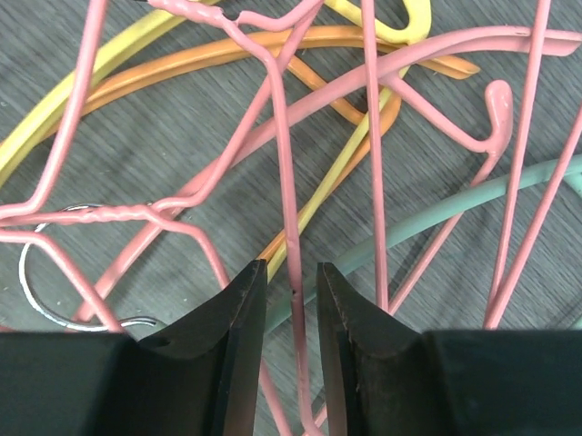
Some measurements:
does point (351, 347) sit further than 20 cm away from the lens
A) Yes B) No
B) No
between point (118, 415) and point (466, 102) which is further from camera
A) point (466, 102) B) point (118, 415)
A) point (466, 102)
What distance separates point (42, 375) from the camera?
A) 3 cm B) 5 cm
A) 3 cm
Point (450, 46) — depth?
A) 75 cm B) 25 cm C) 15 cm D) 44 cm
C) 15 cm
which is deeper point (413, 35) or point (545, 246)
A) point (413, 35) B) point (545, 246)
B) point (545, 246)
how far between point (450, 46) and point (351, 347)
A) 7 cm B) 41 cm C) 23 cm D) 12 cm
D) 12 cm
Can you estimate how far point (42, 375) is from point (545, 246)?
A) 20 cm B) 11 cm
A) 20 cm
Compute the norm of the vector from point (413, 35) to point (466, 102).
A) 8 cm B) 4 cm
B) 4 cm
